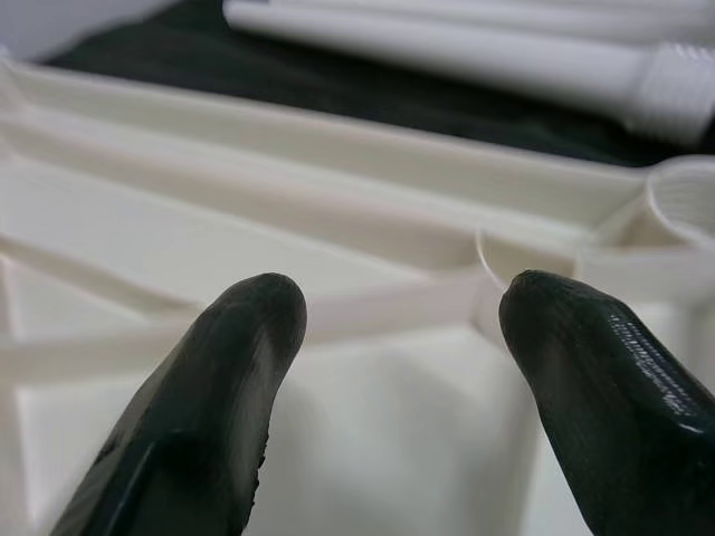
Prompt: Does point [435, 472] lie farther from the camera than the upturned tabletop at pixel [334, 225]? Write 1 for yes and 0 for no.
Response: 0

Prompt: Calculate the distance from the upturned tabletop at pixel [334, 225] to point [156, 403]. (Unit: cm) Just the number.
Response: 14.9

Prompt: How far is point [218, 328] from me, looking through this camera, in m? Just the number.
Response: 0.071

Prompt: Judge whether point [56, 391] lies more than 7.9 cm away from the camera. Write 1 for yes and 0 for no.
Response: 1

